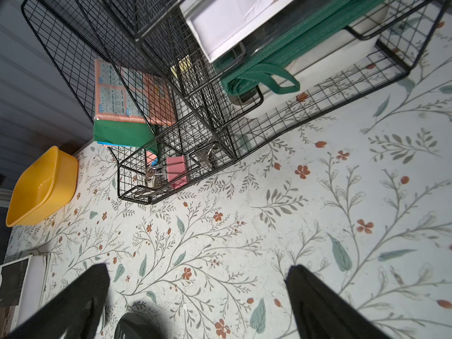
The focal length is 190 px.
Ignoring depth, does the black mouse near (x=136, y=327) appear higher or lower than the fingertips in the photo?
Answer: In the photo, the black mouse near (x=136, y=327) appears lower than the fingertips.
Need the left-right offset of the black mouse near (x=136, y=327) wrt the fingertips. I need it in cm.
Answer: Close to 9.0 cm to the left.
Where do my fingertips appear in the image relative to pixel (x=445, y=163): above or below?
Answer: The fingertips appear below pixel (x=445, y=163) in the image.
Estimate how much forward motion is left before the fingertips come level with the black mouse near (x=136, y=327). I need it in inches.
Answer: 3.2 in or so.
